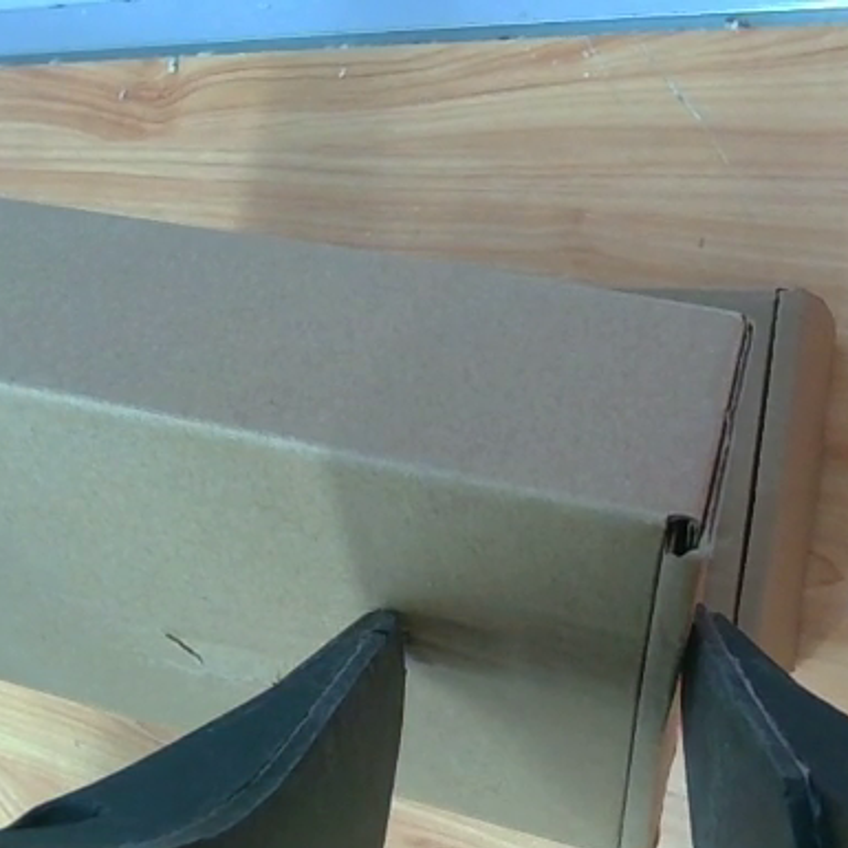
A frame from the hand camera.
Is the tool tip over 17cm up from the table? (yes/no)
No.
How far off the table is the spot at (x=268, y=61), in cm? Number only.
0.0
